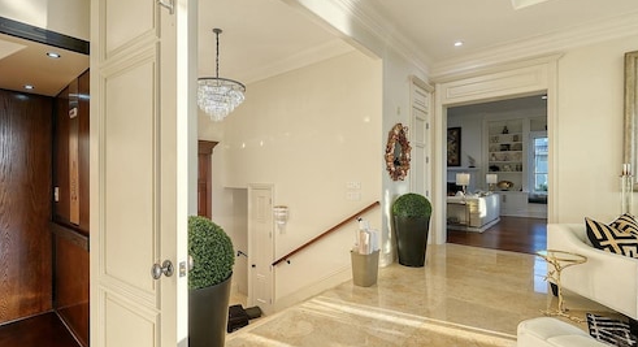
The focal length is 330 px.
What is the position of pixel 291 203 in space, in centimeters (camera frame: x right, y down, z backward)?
(-47, 48, -521)

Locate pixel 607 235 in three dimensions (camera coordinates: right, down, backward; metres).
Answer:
(2.51, 0.55, -3.15)

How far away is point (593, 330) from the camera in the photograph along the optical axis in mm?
2767

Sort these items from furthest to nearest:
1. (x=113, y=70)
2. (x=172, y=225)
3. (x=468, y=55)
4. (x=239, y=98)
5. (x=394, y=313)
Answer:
(x=468, y=55) → (x=239, y=98) → (x=394, y=313) → (x=113, y=70) → (x=172, y=225)

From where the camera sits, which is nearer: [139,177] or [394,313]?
[139,177]

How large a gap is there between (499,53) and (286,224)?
404 centimetres

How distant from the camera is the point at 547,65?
15.5ft

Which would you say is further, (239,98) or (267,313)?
(267,313)

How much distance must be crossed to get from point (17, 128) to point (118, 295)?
2406 millimetres

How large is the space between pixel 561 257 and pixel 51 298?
191 inches

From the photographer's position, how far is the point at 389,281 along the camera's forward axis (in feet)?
12.4

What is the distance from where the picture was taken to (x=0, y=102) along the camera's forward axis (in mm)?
2731

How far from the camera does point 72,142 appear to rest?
2.61 meters

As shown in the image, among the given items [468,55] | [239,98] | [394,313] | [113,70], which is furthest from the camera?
[468,55]

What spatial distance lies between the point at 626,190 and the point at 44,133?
648cm

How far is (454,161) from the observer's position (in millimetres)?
10720

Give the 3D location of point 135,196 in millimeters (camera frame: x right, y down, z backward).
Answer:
(-923, 117, -1552)

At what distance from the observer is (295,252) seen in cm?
504

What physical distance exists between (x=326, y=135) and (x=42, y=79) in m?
3.33

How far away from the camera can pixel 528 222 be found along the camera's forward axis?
346 inches

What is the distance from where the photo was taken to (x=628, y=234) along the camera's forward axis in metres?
3.17

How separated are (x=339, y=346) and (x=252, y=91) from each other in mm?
4575
